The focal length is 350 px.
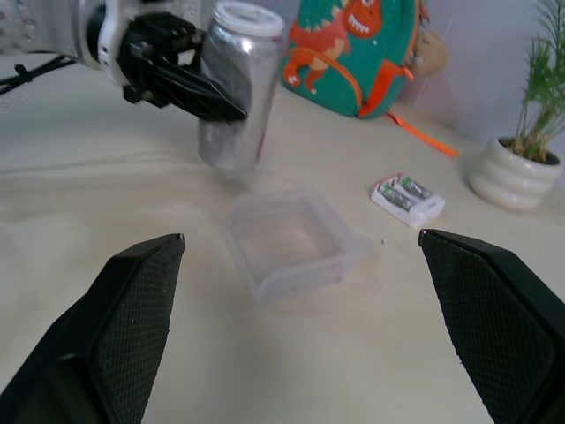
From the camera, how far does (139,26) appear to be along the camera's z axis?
9.90 inches

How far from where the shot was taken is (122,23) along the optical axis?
0.25 metres

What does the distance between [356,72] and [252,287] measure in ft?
1.50

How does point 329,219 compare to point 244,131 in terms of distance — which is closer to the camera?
point 244,131

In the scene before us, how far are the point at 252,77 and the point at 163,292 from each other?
20.7 cm

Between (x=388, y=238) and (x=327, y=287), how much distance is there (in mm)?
114

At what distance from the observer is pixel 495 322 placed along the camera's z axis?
0.07 metres

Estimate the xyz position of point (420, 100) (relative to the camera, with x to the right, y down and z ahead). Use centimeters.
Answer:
(30.1, -23.5, 72.3)

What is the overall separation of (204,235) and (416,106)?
59.5cm

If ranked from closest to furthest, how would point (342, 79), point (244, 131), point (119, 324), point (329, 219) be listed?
1. point (119, 324)
2. point (244, 131)
3. point (329, 219)
4. point (342, 79)

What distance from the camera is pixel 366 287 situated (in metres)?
0.32

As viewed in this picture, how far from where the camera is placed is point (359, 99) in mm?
610

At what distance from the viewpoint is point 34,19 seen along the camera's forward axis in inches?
9.68

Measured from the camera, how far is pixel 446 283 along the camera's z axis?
0.09m

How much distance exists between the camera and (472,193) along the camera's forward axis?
0.50 meters

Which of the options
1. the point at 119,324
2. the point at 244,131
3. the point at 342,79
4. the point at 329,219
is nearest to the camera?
the point at 119,324

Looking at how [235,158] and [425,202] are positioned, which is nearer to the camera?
[235,158]

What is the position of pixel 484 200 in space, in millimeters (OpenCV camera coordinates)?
(296, -16, 491)

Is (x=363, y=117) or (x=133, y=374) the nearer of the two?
(x=133, y=374)

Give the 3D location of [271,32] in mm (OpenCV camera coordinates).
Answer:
(-4, -127, 243)

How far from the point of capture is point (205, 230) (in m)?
0.35

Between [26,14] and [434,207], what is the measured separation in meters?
0.43

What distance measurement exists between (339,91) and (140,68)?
1.440 feet
